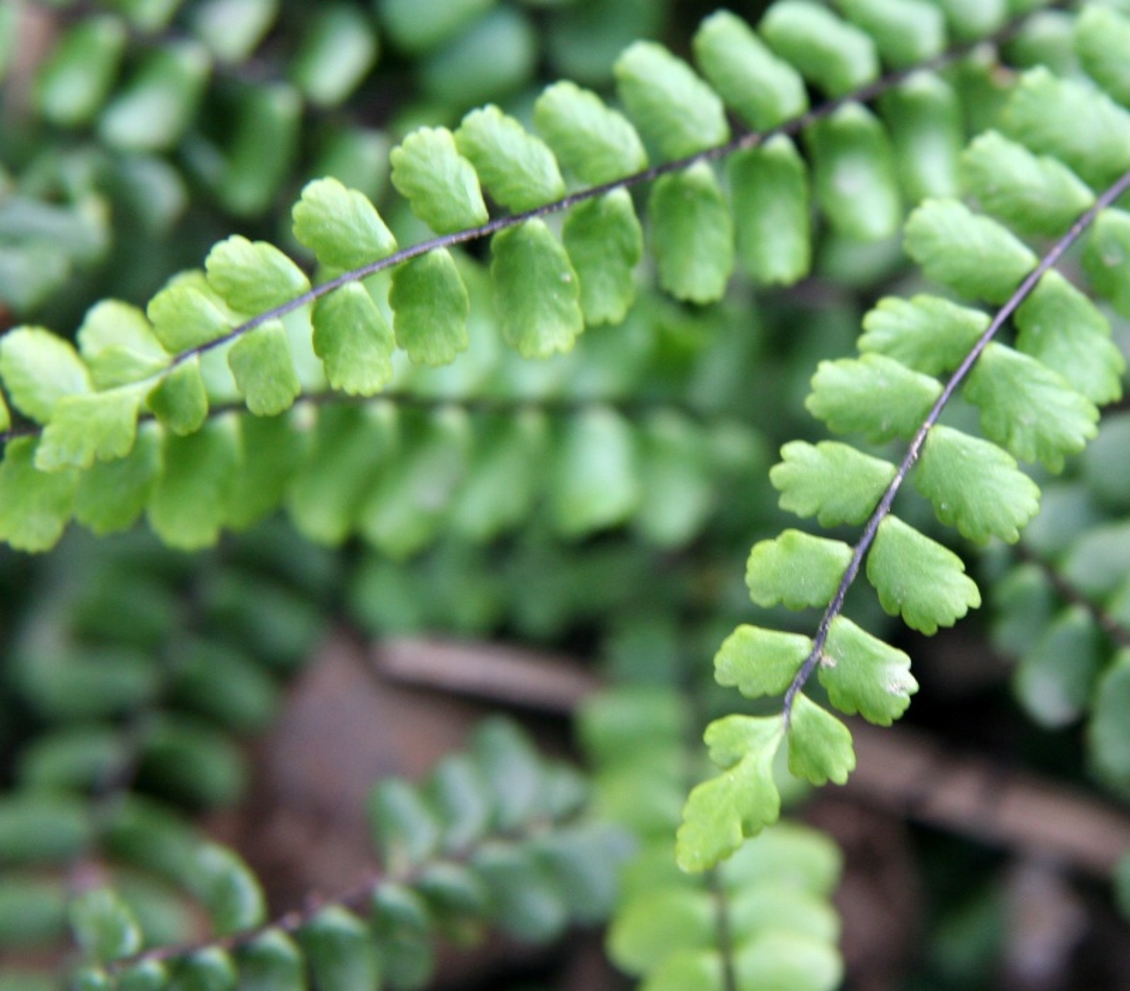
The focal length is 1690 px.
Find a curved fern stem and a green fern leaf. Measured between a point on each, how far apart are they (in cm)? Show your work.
Curved fern stem: pixel (602, 189), depth ≈ 10.3 cm
Green fern leaf: pixel (732, 791), depth ≈ 8.8 cm
Gap across the image ≈ 3.4 cm
Depth gap = 10.3 − 8.8 = 1.5 cm
Straight-line distance = √(gap across the image² + depth gap²) = √(3.4² + 1.5²) = 3.7 cm
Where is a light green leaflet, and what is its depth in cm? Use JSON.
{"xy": [872, 397], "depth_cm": 9.4}
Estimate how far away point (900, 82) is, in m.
0.12
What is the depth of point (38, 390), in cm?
9.8
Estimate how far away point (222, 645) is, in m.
0.14
